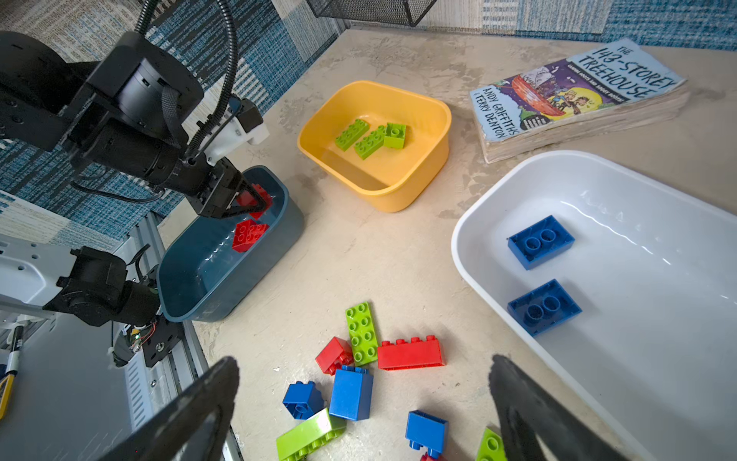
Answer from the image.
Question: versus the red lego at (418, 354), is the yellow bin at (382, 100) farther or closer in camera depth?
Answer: farther

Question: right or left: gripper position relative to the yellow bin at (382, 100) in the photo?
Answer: left

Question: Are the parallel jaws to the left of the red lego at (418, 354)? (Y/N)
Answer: Y

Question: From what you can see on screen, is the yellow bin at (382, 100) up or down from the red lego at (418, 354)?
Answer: up

